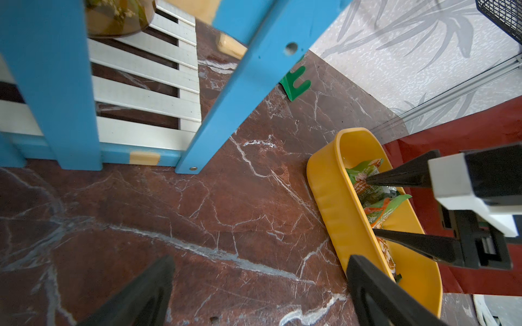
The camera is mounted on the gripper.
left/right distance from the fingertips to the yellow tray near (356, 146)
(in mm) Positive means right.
170
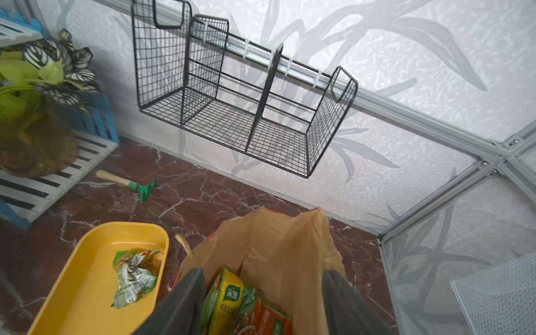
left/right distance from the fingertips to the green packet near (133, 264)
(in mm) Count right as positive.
-256
